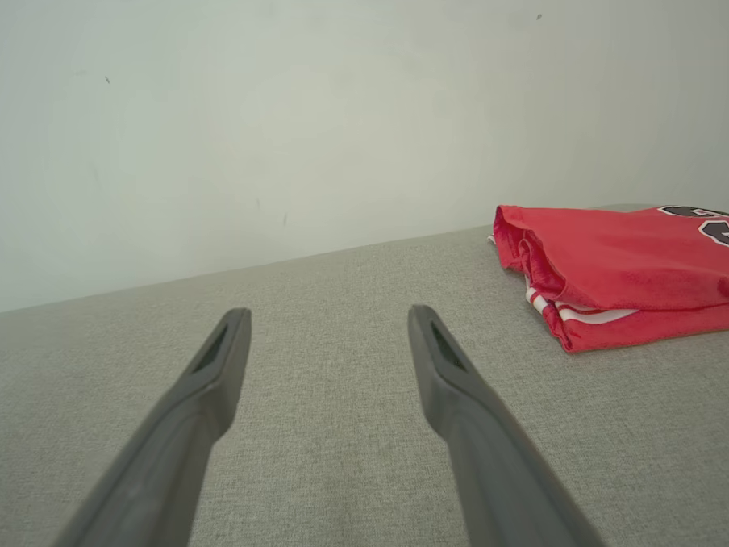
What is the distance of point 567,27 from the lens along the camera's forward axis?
501 mm

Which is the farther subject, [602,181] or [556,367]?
[602,181]

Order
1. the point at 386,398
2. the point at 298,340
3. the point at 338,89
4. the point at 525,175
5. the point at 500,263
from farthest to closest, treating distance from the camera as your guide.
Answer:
the point at 525,175 > the point at 338,89 > the point at 500,263 > the point at 298,340 > the point at 386,398

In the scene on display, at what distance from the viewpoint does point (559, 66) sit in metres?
0.522

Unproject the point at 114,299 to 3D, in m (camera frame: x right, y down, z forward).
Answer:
(-0.308, 0.032, 0.469)

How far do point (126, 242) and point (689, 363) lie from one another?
2.353 feet

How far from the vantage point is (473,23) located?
0.498 meters

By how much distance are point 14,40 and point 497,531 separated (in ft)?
2.456

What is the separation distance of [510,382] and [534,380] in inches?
0.58

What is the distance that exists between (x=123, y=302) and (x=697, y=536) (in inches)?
20.29

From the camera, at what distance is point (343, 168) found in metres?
0.583

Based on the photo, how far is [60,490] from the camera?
9.02 inches

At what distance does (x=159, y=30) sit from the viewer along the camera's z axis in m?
0.492

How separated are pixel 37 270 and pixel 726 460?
2.931ft

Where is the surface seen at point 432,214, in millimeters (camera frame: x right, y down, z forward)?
(104, -91, 620)

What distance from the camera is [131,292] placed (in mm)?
479

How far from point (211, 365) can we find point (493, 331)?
24.4 centimetres

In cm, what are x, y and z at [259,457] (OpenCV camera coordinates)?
(-6.2, 10.8, 22.8)

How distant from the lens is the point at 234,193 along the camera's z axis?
59.8cm

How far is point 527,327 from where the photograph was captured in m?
0.290

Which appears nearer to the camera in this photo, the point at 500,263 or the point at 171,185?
the point at 500,263

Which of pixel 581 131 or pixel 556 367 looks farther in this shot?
pixel 581 131

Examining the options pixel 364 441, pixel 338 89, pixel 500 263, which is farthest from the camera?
pixel 338 89
